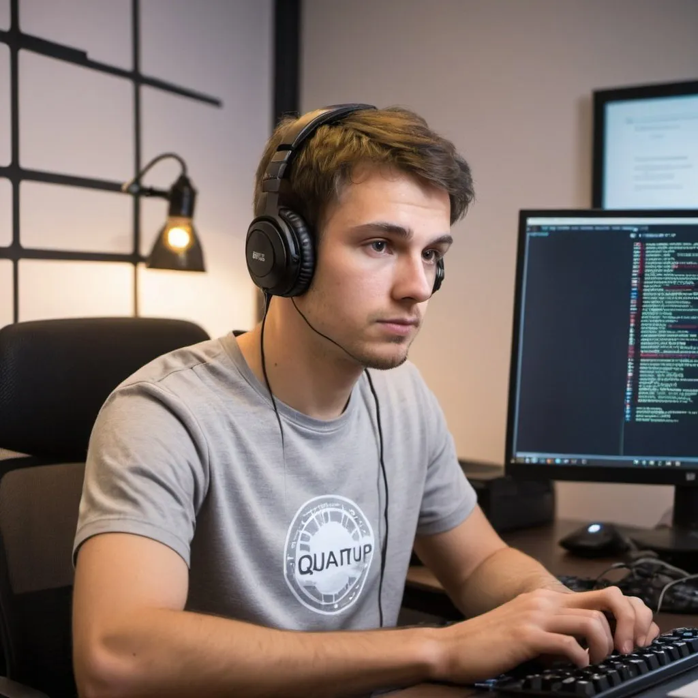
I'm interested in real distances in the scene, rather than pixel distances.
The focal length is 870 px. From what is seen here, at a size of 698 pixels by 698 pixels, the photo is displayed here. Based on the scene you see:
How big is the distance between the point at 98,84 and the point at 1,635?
135cm

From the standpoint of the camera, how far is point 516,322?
1350 millimetres

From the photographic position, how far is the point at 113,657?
31.9 inches

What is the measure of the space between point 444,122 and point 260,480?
1395mm

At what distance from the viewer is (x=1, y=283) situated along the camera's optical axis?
1807mm

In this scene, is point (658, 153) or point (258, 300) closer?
point (658, 153)

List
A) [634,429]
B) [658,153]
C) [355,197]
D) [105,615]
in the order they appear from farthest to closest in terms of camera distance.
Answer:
[658,153] → [634,429] → [355,197] → [105,615]

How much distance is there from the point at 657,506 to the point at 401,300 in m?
1.12

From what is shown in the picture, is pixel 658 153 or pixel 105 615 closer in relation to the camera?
pixel 105 615

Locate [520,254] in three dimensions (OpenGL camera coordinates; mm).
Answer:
(267, 147, -1354)

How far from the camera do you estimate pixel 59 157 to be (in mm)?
1921

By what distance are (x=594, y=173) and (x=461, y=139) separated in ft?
1.24

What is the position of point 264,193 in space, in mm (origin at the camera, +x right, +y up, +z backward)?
(-105, 192, -1078)

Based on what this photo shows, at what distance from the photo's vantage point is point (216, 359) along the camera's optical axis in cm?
112

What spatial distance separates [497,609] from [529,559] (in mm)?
323

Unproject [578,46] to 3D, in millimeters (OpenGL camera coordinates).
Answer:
(526, 695, -1994)

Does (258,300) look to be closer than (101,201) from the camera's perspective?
No

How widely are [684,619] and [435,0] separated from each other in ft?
5.49

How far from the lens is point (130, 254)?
6.93ft

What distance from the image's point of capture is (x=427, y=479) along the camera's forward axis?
1316 millimetres

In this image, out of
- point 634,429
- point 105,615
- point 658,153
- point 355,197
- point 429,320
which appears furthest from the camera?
point 429,320

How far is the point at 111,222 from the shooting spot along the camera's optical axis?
6.77ft

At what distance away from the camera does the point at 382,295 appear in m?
1.04
